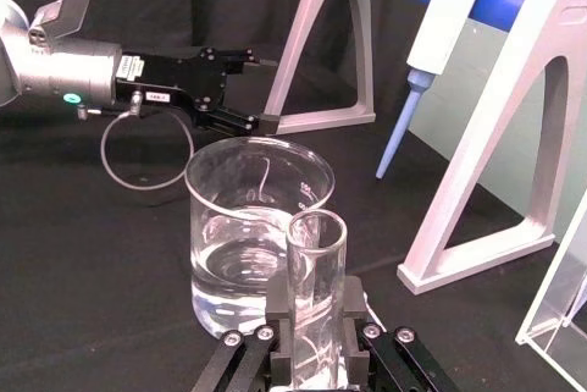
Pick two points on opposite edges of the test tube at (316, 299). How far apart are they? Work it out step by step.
Actual size ≈ 1.5 cm
Endpoints: (289, 299), (342, 299)
Size in the image = 342 - 289 = 53 px
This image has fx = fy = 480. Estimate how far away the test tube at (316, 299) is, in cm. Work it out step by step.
Depth = focal length × actual size / size in the image = 480 × 1.5 / 53 = 13.6 cm
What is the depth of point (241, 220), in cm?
27.3
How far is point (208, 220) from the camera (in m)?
0.28
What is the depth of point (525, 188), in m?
0.86
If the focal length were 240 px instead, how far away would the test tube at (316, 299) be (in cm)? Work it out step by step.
Depth = focal length × actual size / size in the image = 240 × 1.5 / 53 = 6.8 cm
